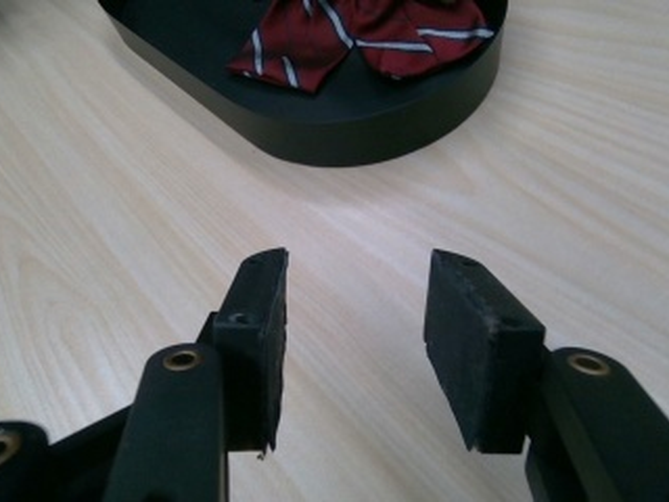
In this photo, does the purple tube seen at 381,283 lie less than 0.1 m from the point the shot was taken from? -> not found
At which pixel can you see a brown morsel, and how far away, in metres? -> not in view
Give the pixel coordinates of the tray. -> 362,126
Answer this for the image: pixel 63,72 closer to the camera than pixel 613,153? -> no
